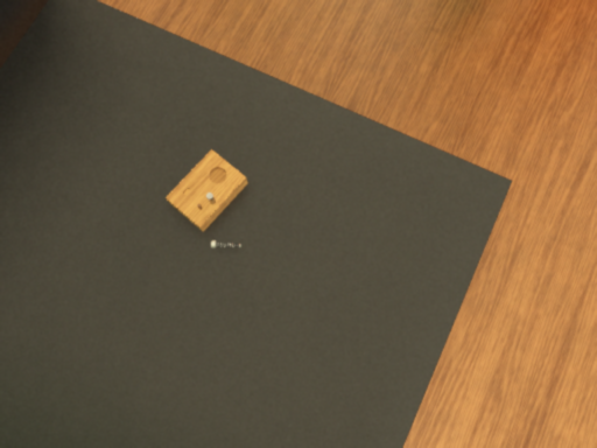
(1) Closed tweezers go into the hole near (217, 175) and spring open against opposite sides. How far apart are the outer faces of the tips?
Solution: Around 2.7 cm
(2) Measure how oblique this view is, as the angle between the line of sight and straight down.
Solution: Around 15°
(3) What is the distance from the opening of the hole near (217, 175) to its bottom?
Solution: Around 0.9 cm
